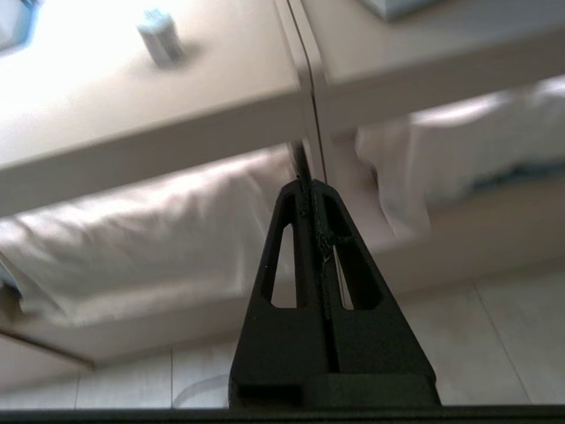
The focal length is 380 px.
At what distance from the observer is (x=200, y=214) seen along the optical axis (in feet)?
2.712

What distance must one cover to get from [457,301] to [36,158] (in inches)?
45.47

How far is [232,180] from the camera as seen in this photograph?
2.578ft

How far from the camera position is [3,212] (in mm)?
569

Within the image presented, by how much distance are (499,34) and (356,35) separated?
0.168m

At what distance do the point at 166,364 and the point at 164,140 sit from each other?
0.974 m

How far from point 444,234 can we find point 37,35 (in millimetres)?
913

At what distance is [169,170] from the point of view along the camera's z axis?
1.797 feet

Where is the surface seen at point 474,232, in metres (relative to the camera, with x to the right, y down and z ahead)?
(0.447, 0.047, 0.902)

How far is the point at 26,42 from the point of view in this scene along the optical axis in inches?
26.54

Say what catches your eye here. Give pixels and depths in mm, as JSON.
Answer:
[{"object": "cup", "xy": [159, 38], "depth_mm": 515}]

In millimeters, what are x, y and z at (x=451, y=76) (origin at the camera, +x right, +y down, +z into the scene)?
(213, -171, 489)

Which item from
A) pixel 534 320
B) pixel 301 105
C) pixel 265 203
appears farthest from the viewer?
pixel 534 320

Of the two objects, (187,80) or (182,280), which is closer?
(187,80)

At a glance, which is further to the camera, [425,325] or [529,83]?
[425,325]

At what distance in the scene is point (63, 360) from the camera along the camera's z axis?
1115 mm

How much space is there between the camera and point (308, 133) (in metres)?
0.543

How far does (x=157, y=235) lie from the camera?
0.852 metres
